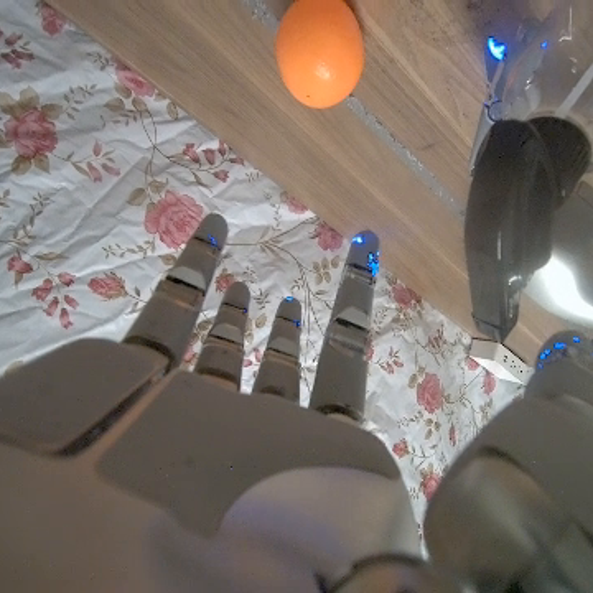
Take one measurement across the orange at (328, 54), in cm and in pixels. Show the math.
Real size ~ 6.8 cm
Opposite edges: (277, 54), (363, 54)
Size in pixels = 363 - 277 = 86 px
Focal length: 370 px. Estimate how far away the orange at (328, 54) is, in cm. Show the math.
Depth = focal length * real size / size in pixels = 370 * 6.8 / 86 = 29.3 cm
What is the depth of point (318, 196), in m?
0.60
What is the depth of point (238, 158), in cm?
59.3
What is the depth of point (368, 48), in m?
0.33
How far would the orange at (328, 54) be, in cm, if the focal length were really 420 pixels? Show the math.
Depth = focal length * real size / size in pixels = 420 * 6.8 / 86 = 33.2 cm
